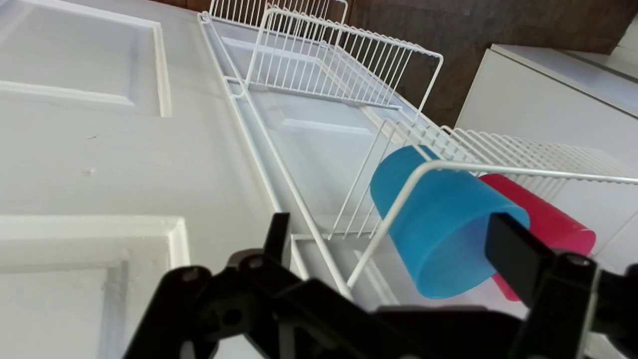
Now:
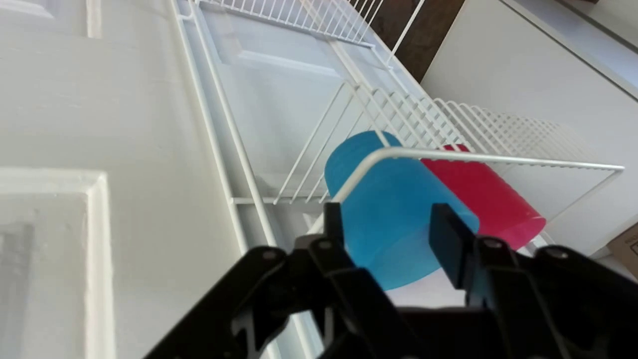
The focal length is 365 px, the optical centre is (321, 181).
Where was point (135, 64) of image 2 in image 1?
[200, 134]
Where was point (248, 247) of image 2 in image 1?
[309, 276]
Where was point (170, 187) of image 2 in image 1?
[236, 228]
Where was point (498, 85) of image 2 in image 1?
[526, 136]
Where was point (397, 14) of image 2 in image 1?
[417, 83]
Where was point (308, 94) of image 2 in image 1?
[347, 150]
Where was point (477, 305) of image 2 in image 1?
on the gripper
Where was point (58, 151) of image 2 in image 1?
[144, 202]
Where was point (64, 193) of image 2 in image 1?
[150, 235]
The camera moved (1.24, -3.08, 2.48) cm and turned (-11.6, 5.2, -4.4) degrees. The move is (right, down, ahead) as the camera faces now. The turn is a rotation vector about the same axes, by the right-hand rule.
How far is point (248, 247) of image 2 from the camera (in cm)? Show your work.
Same point in image 1: (309, 276)
Lens distortion: small
Corrected for the turn = (309, 276) rotated by (11.6, -5.2, 4.4) degrees = (272, 198)
Parallax in y = 198 - 247 = -49 px
Pixels from centre = 198 - 181 = 17 px
Depth = (focal length * move down - pixels from centre * move ahead) / parallax = (365 * (-3.08) - 17 * 2.48) / (-49) = (-1124.2 - 42.16) / (-49) = -1166.36 / (-49) = 23.8 cm
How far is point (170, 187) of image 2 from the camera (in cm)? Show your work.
Same point in image 1: (236, 228)
Lens distortion: small
Corrected for the turn = (236, 228) rotated by (11.6, -5.2, 4.4) degrees = (200, 146)
Parallax in y = 146 - 187 = -41 px
Pixels from centre = 146 - 181 = -35 px
Depth = (focal length * move down - pixels from centre * move ahead) / parallax = (365 * (-3.08) - (-35) * 2.48) / (-41) = (-1124.2 - (-86.8)) / (-41) = -1037.4 / (-41) = 25.3 cm
